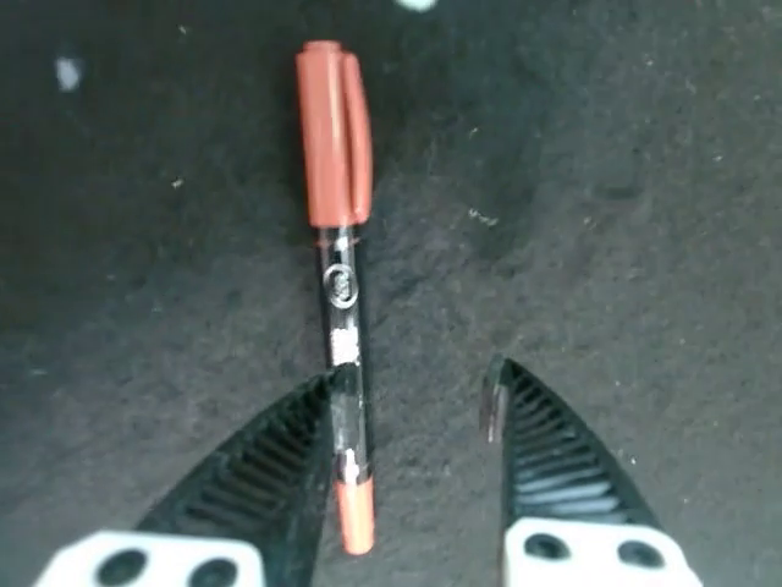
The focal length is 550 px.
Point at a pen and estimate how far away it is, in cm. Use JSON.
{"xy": [332, 103], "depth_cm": 13.1}
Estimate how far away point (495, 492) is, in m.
0.183
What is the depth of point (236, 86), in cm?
13.6
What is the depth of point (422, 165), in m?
0.149
